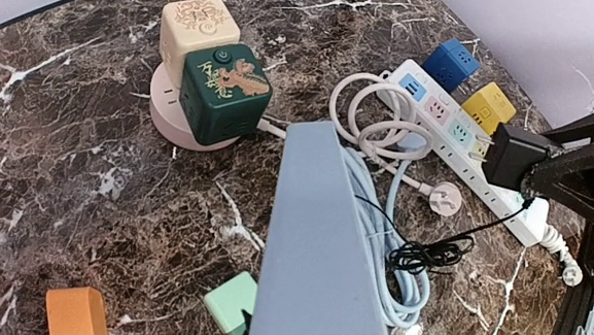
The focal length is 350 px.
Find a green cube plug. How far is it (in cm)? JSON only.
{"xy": [225, 95], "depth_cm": 24.3}
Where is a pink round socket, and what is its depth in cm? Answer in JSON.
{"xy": [166, 110], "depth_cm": 28.3}
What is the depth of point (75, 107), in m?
0.28
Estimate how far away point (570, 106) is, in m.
0.64
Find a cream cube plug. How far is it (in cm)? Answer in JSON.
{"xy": [196, 23], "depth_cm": 26.4}
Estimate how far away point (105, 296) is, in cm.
22.0
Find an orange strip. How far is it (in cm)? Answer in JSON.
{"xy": [74, 310], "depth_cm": 16.8}
